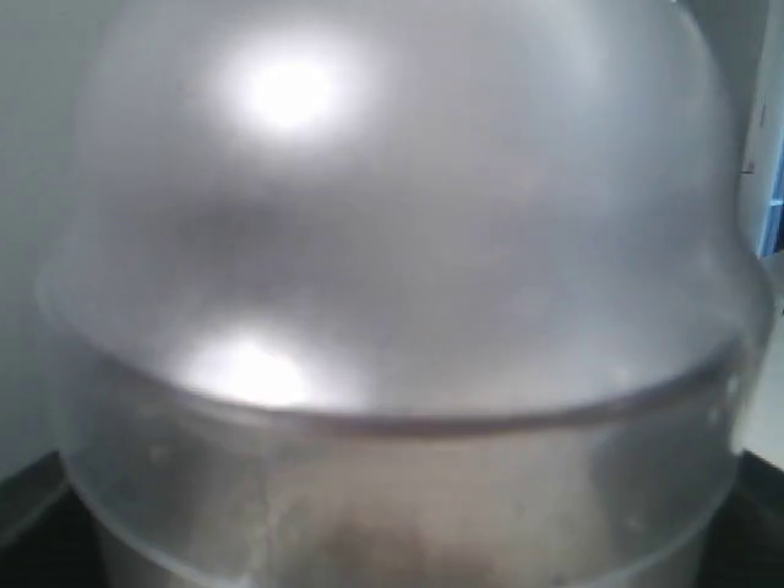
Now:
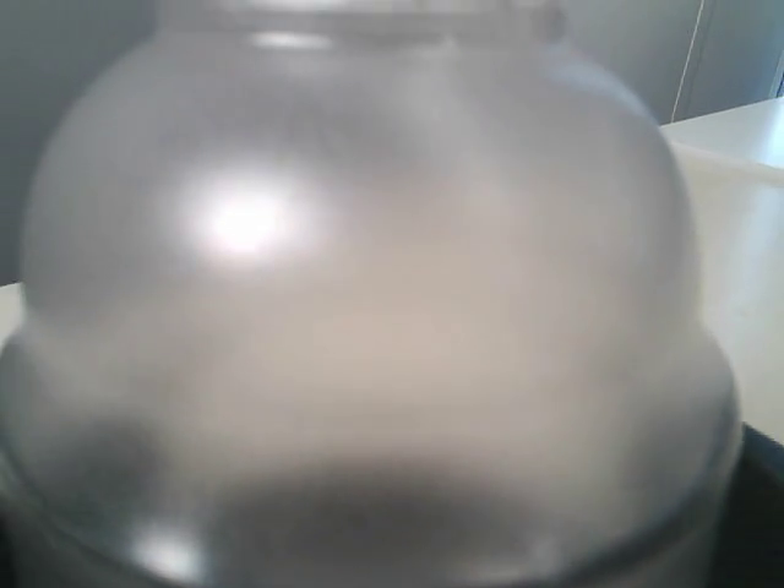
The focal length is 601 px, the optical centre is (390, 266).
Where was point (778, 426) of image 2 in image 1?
out of view
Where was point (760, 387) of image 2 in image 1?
out of view
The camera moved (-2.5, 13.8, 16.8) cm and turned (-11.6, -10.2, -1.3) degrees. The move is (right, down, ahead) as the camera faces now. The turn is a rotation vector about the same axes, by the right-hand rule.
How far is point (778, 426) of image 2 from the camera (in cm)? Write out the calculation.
Same point in image 1: out of view, so can't triangulate
Estimated depth ≈ 30.0 cm
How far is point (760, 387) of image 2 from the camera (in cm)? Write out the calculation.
Same point in image 1: out of view, so can't triangulate
Estimated depth ≈ 32.9 cm
